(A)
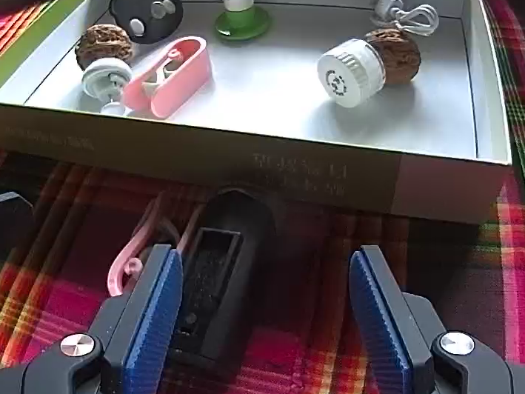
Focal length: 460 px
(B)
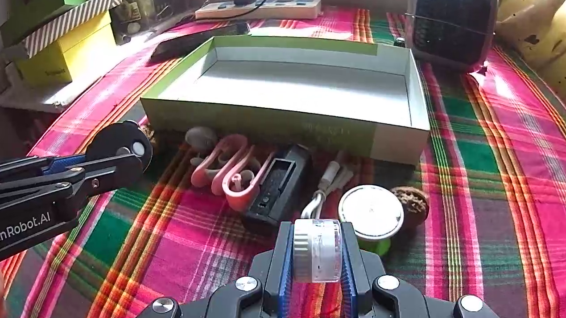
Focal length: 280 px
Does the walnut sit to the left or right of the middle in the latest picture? right
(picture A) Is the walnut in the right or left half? right
